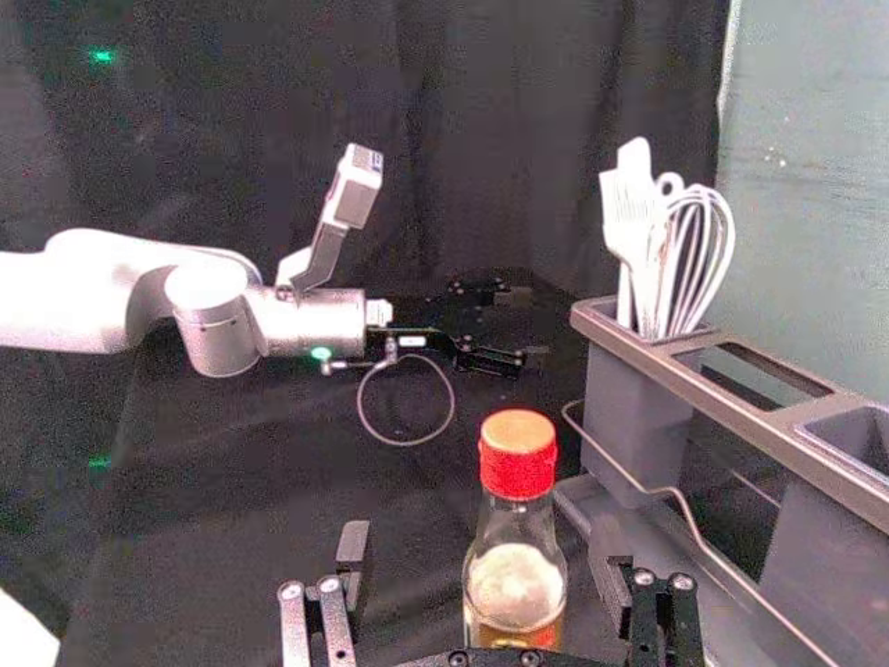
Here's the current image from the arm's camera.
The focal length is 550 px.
Would you mind estimating how wide the red cap is? A rough figure will do. Use a full sentence. Answer: The estimated width of the red cap is 28mm.
distance from camera to the red cap? A rough figure will do. Use a full sentence. Answer: The distance from the camera to the red cap comes out to 205mm.
